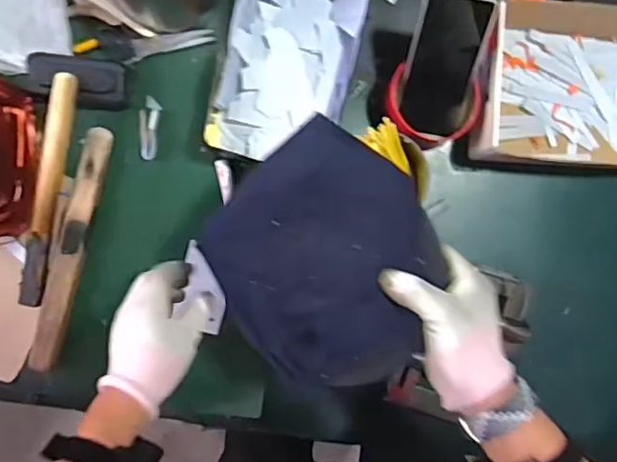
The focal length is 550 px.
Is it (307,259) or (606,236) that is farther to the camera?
(606,236)

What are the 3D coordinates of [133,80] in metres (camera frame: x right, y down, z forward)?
(-0.201, -0.173, 0.665)

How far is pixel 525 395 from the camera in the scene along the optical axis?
0.428 meters

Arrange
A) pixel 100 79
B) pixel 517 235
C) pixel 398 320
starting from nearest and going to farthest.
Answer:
pixel 398 320, pixel 100 79, pixel 517 235

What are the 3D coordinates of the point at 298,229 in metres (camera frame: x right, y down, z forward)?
(-0.009, -0.001, 0.483)

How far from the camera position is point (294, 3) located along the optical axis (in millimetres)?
663

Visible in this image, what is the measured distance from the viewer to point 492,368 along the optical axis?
1.396 feet

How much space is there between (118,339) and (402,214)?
29.7 cm

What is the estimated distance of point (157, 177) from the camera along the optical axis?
0.671 meters

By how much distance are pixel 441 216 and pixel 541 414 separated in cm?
32.9

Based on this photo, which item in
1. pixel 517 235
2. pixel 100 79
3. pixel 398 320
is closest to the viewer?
pixel 398 320

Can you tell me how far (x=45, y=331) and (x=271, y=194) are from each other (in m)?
0.333

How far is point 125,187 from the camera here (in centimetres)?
66.8

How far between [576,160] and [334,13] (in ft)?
1.180

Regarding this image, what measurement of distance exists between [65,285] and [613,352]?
0.703m

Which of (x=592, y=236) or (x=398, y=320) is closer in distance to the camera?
(x=398, y=320)

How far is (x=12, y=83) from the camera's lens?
2.014 ft

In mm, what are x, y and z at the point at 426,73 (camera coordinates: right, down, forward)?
(157, -207, 739)

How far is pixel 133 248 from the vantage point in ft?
2.233

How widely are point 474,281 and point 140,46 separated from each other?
0.453 meters

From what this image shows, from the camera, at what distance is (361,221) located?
1.523ft

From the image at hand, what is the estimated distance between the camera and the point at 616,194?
0.718 meters

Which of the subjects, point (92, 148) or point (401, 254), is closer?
point (401, 254)
